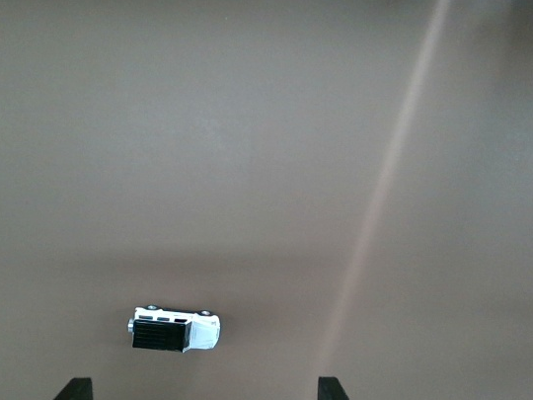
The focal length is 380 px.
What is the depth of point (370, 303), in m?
0.604
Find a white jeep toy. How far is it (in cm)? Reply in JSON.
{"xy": [158, 329], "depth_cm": 53.9}
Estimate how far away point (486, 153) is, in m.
0.581
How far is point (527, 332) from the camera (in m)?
0.632
